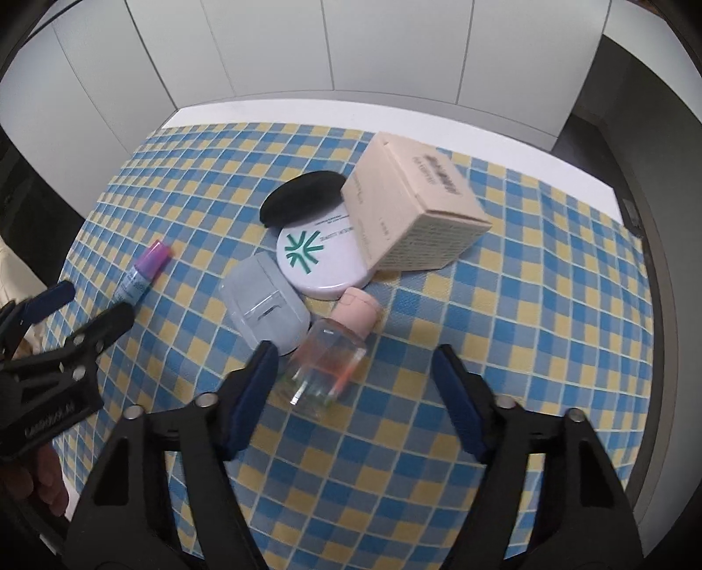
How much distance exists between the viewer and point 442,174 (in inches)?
4.39

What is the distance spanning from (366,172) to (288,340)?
0.088 metres

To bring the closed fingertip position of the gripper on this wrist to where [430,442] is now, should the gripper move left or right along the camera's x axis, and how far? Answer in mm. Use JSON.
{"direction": "right", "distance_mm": 37}

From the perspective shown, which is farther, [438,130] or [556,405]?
[438,130]

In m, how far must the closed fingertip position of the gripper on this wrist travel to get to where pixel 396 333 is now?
0.023

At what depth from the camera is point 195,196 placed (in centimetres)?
18.6

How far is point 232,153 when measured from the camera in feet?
0.665

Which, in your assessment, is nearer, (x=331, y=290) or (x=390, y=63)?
(x=331, y=290)

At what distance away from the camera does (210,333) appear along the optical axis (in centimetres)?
14.1

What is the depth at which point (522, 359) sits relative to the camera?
0.401ft

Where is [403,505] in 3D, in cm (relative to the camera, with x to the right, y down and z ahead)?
(2.6, 11.6, 9.8)

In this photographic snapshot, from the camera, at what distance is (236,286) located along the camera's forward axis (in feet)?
0.454

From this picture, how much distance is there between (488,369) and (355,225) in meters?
0.102

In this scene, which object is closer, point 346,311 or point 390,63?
point 346,311

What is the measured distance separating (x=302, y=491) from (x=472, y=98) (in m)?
1.091

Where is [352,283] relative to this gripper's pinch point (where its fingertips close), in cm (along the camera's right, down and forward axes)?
(-0.1, -3.3, 0.3)

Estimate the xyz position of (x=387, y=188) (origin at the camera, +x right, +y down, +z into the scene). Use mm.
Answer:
(14, -36, 106)

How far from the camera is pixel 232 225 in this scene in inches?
6.70

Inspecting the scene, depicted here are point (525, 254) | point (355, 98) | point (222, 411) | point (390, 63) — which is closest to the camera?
point (222, 411)

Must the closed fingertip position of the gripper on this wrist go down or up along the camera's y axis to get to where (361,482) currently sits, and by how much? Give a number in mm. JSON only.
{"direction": "down", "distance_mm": 66}

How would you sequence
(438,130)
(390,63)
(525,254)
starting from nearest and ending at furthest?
(525,254)
(438,130)
(390,63)

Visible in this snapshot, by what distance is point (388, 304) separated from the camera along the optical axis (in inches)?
5.58

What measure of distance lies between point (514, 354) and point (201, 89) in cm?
145.4

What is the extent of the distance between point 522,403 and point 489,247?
9.4 centimetres

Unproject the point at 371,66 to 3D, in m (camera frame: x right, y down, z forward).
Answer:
(0.067, -0.741, 0.740)

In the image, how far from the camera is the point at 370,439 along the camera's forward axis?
0.115 meters

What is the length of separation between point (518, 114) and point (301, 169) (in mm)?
995
